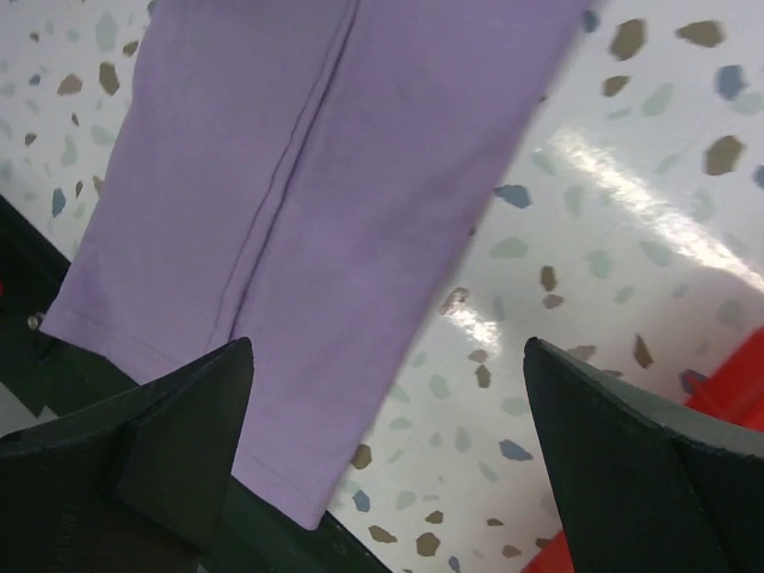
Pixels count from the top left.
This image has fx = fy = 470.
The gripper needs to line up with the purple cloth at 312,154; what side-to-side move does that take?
left: 46 millimeters
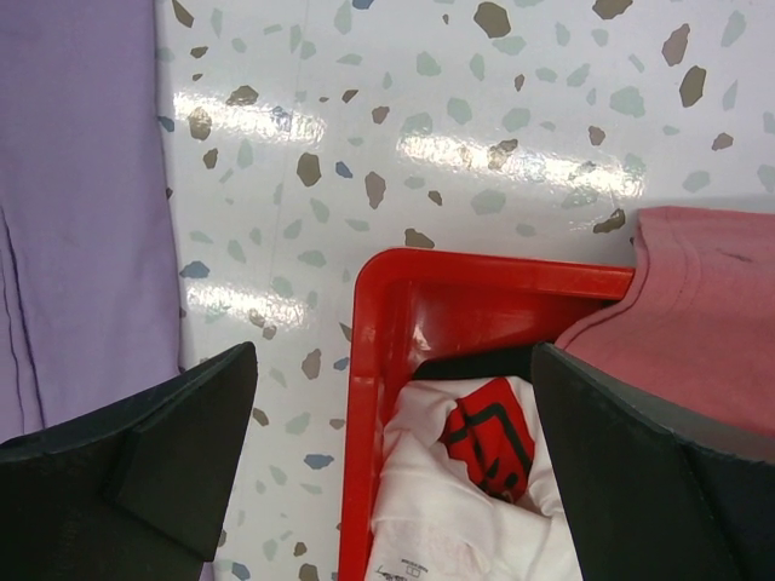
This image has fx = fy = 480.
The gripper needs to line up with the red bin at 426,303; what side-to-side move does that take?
right: 19 millimeters
